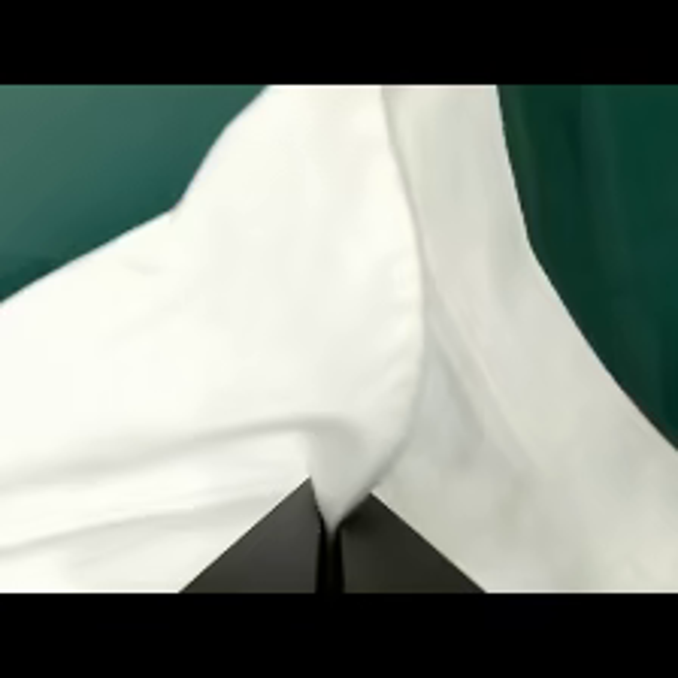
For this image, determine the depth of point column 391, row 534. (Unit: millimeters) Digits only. 127
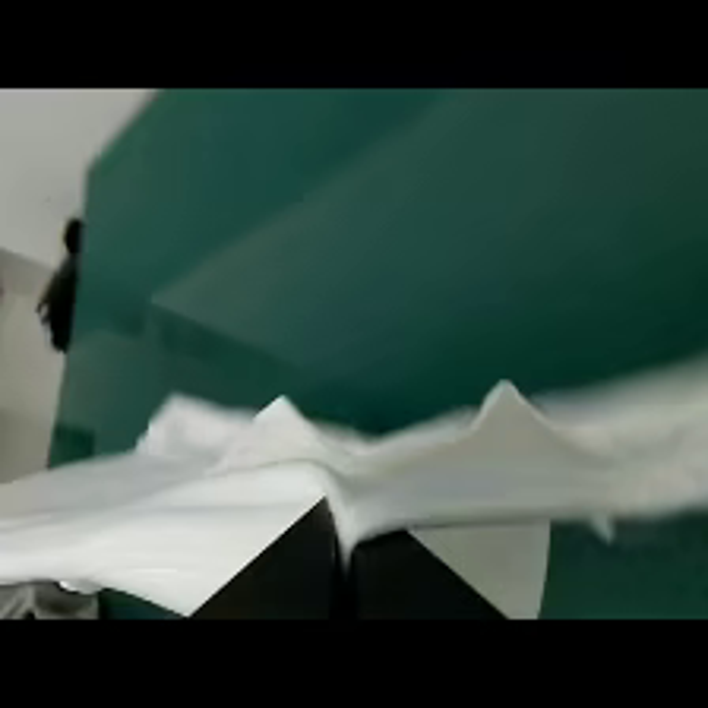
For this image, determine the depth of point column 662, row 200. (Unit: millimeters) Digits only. 364
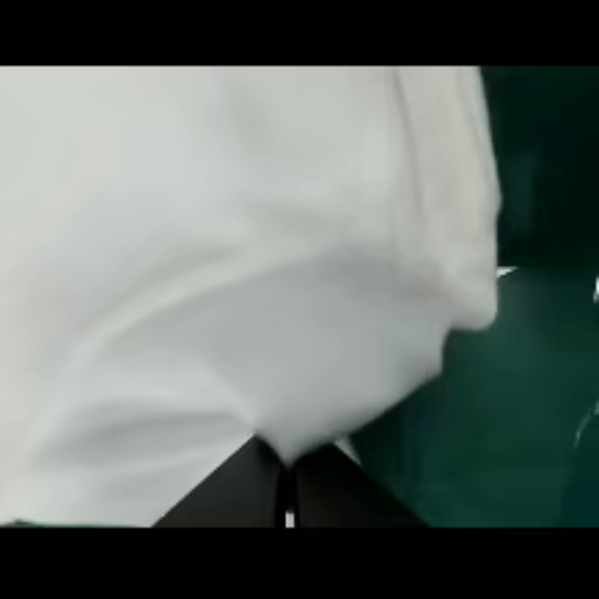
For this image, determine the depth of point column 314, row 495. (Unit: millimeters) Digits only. 118
